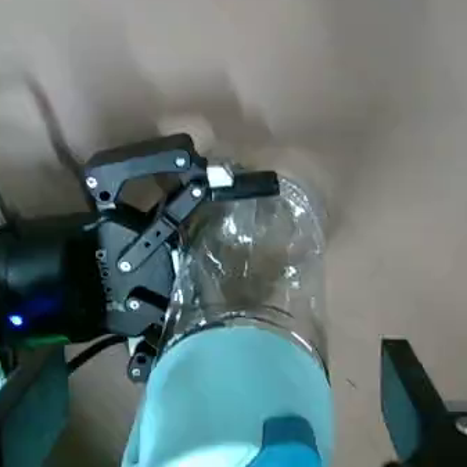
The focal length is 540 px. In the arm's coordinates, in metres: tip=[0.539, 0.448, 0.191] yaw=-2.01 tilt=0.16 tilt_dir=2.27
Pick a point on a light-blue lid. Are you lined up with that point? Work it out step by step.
Light-blue lid: at (229, 415)
Where the gripper would land: (260, 194)
Gap right in the image ≈ 0.001 m
Gap up in the image ≈ -0.015 m
Image right, in the arm's axes = (cos(yaw), sin(yaw)) = (cos(-2.01), sin(-2.01)) = (-0.425, -0.905)
Image up, in the arm's axes = (-sin(yaw), cos(yaw)) = (0.905, -0.425)
Move = gap right · image right + gap up · image up = 0.001 · (-0.425, -0.905) + (-0.015) · (0.905, -0.425) = (-0.014, 0.005) m
New position = tip + move = (0.539, 0.448) + (-0.014, 0.005) = (0.525, 0.453) m
Distance to move = √((-0.014)² + 0.005²) = 0.015 m
Lined up (within 0.02 m)? 0.015 < 0.02, so yes
